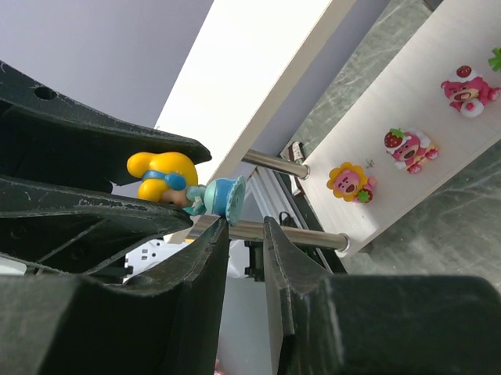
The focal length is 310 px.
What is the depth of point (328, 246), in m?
0.458
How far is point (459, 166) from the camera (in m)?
0.374
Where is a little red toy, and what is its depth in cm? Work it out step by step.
Position in the image: (468, 93)
Edge pixels: (456, 108), (480, 76)
Size in pixels = sqrt((480 - 456)^2 + (108 - 76)^2) = 40 px
Physical size: about 4.2 cm
Distance = focal length * physical size / size in pixels = 310 * 4.2 / 40 = 32.5 cm
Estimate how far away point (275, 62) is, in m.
0.220
